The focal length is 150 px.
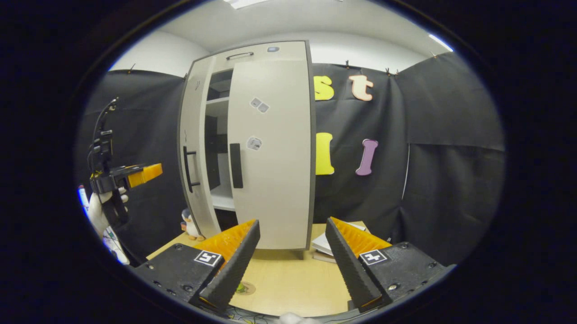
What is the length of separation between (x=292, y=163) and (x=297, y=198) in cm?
12.3

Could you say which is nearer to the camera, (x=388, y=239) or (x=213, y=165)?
(x=213, y=165)

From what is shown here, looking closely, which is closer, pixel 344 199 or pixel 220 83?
pixel 220 83

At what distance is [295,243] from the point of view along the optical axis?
46.2cm

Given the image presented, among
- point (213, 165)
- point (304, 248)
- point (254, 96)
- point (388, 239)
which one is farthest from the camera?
point (388, 239)

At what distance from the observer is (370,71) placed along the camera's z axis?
751 millimetres

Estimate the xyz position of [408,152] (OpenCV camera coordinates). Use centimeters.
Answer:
(88.3, -11.0, 78.7)

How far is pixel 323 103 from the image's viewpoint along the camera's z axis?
35.11 inches

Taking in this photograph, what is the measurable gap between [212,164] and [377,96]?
3.914ft

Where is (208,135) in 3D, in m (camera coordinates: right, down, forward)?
(-0.409, -0.174, 0.633)

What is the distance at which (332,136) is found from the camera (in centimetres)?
89.4

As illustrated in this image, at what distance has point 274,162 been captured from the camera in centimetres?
39.6

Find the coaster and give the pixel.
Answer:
(245, 287)

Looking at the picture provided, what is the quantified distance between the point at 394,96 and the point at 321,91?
1.892ft

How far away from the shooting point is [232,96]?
0.345 meters

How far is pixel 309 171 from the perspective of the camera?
16.21 inches

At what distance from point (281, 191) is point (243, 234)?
1.006 feet

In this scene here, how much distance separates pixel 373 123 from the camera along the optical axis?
82.9 cm
